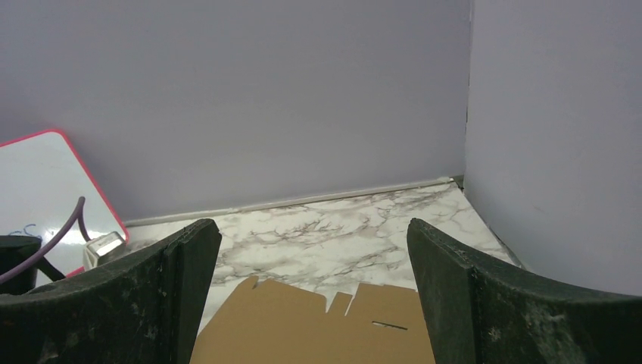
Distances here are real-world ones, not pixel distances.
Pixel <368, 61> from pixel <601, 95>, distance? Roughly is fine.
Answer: 0.39 m.
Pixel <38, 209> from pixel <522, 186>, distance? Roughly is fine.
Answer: 0.89 m.
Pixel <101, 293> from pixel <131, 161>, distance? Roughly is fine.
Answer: 0.78 m.
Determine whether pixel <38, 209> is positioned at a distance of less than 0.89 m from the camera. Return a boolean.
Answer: True
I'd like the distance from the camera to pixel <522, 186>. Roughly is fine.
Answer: 0.54 m.
